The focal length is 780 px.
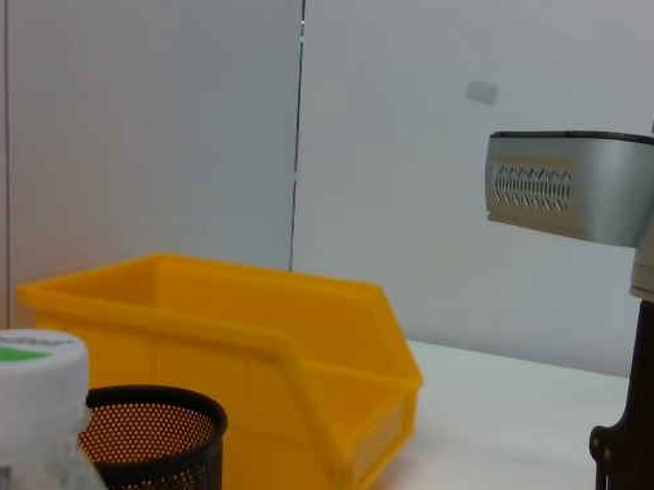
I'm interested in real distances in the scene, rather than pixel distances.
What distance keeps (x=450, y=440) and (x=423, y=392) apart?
97 millimetres

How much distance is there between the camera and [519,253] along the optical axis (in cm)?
79.5

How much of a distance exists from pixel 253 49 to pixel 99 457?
1.572 ft

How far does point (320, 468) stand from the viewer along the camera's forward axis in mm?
417

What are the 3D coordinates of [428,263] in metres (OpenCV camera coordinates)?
(0.108, 0.020, 0.830)

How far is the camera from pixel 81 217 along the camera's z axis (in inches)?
22.01

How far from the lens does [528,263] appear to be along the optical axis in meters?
0.793

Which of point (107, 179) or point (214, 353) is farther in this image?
point (107, 179)

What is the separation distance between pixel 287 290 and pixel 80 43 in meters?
0.220

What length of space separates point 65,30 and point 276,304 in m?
0.232

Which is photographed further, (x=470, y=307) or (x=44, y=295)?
(x=470, y=307)

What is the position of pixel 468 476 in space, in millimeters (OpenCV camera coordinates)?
(95, 155, 530)

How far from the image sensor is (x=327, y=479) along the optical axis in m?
0.417

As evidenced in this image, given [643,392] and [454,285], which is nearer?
[643,392]

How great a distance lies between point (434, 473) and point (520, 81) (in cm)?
41.0

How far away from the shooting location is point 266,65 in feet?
2.542

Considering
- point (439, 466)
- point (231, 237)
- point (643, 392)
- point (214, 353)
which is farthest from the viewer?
point (231, 237)

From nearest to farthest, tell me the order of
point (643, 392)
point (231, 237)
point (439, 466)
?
point (643, 392) → point (439, 466) → point (231, 237)

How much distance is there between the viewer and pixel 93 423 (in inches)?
14.30

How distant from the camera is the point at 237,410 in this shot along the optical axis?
0.431 metres

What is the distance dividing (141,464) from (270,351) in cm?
12.7

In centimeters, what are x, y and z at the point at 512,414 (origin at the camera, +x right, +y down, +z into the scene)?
(15.0, 13.7, 64.0)

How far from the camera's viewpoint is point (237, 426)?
43.4cm
